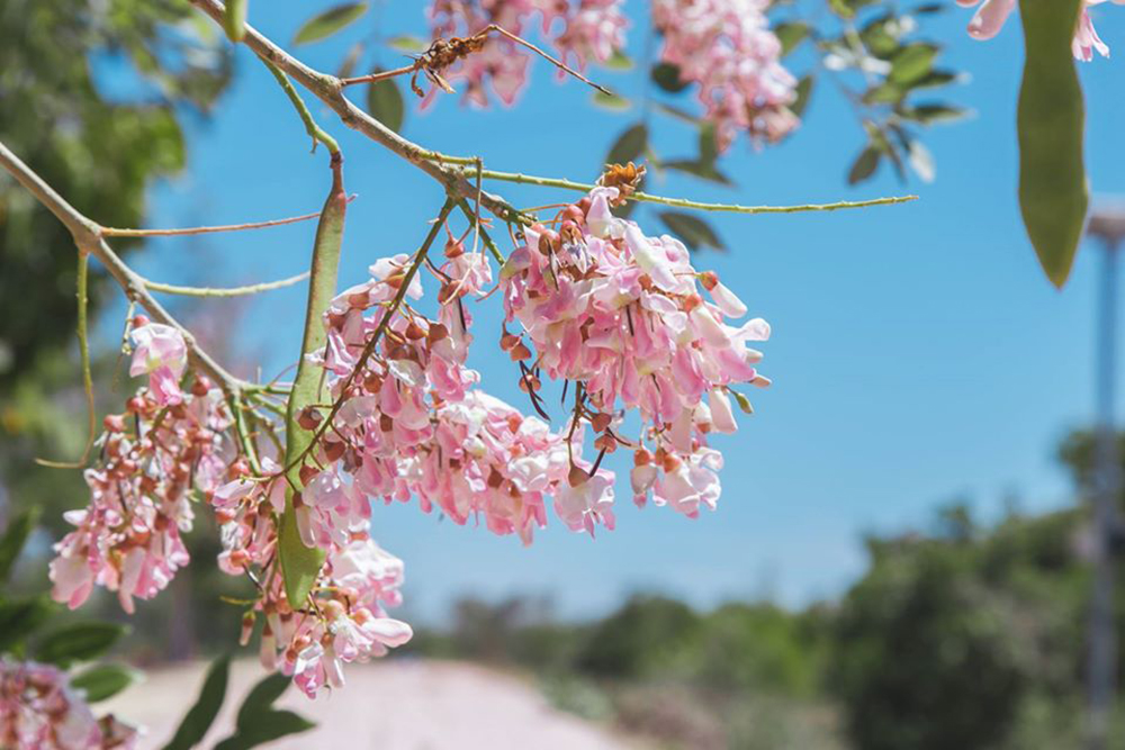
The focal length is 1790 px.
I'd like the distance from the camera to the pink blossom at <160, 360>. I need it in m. 0.524 m.
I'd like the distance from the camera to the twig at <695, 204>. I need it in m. 0.427 m.
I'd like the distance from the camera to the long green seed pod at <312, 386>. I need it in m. 0.453 m.
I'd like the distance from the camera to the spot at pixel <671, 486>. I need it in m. 0.473 m.
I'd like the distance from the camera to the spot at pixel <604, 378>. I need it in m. 0.441 m.
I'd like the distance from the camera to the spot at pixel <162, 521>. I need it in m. 0.548 m.
